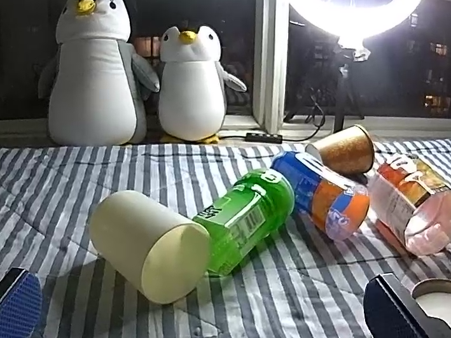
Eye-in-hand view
**Question:** Sliding the green bottle at (256, 206) straight sideways in the image until it meets the cream cylindrical cup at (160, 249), which direction would it travel: left or right?
**Answer:** Left

**Question:** After mirroring the image left-to-right, would the cream cylindrical cup sit to the right or left of the green bottle at (256, 206)?
**Answer:** Right

